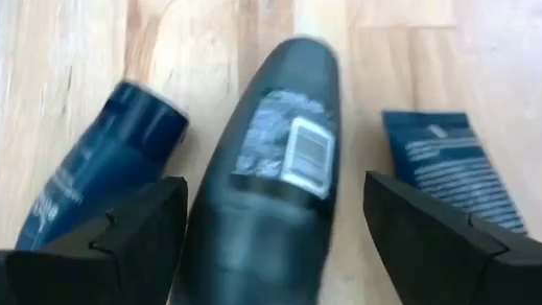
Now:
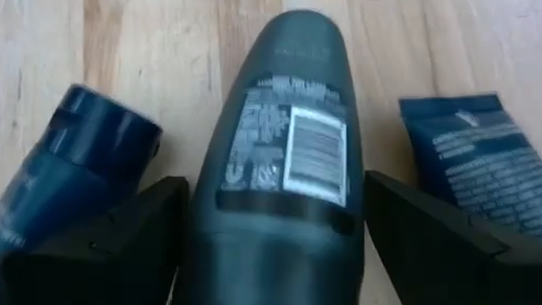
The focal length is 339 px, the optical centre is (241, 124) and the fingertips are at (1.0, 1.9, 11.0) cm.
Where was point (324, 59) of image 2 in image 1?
[320, 81]
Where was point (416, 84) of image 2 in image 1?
[398, 98]
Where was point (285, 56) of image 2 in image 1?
[290, 75]
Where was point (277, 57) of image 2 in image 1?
[283, 75]
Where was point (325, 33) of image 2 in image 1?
[323, 60]
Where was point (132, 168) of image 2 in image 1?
[162, 151]
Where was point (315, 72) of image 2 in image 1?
[313, 91]
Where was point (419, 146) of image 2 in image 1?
[395, 150]
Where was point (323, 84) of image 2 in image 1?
[318, 101]
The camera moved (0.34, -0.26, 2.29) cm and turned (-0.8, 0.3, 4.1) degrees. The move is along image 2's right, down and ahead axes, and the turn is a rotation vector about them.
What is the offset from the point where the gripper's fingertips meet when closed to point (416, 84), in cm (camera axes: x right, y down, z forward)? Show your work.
Match in image 1: (398, 98)
Lens distortion: small
With the camera's turn undone = (398, 98) rotated by (0.8, -0.3, -4.1) degrees = (394, 82)
Shift in x = 394 − 416 = -22 px
Pixels from centre = 394 − 241 = 153 px
Depth = (focal length × move right − pixels from centre × move ahead) / shift = (339 × 0.34 − 153 × 2.29) / (-22) = (115.26 − 350.37) / (-22) = -235.11 / (-22) = 10.7 cm
Right of the camera = (x − centre x) × depth / focal length = (416 − 241) × 10.7 / 339 = 5.5 cm
Down from the camera = (y − centre y) × depth / focal length = (84 − 124) × 10.7 / 339 = -1.3 cm
Offset = (right, down, depth) − fingertips = (5.5, -1.3, 10.7) − (1.0, 1.9, 11.0) = (4.5, -3.2, -0.3) cm
Between the fingers? no
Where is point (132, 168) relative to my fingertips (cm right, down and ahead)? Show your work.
Match in image 1: (162, 151)
Lens distortion: small
With the camera's turn undone = (162, 151) rotated by (0.8, -0.3, -4.1) degrees = (162, 152)
Shift in x = 162 − 132 = 30 px
Pixels from centre = 162 − 241 = -79 px
Depth = (focal length × move right − pixels from centre × move ahead) / shift = (339 × 0.34 − (-79) × 2.29) / 30 = (115.26 − (-180.91)) / 30 = 296.17 / 30 = 9.9 cm
Right of the camera = (x − centre x) × depth / focal length = (132 − 241) × 9.9 / 339 = -3.2 cm
Down from the camera = (y − centre y) × depth / focal length = (168 − 124) × 9.9 / 339 = 1.3 cm
Offset = (right, down, depth) − fingertips = (-3.2, 1.3, 9.9) − (1.0, 1.9, 11.0) = (-4.2, -0.6, -1.1) cm
Between the fingers? maybe
